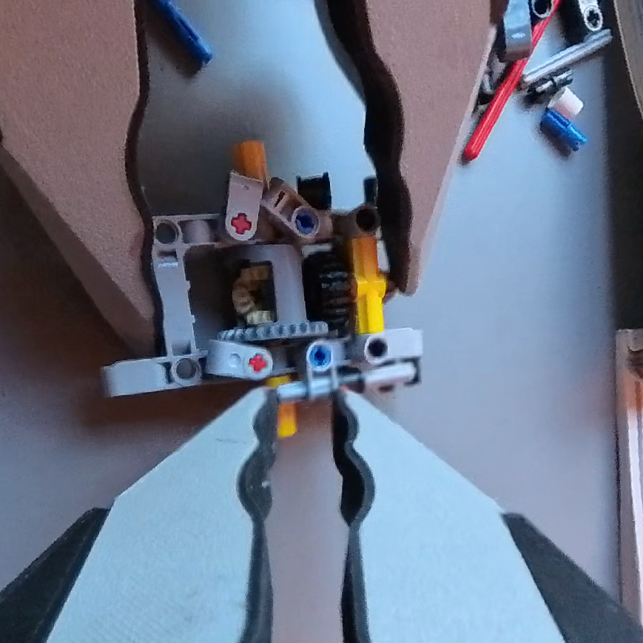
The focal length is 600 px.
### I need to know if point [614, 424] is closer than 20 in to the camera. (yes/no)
yes

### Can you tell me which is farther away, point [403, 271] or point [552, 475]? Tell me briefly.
Between point [403, 271] and point [552, 475], the more distant from the lens is point [552, 475].

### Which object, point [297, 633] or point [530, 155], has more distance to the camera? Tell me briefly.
Comparing point [530, 155] and point [297, 633], the more distant object is point [530, 155].

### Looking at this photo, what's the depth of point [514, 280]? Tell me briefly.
The camera is separated from point [514, 280] by 8.1 in.

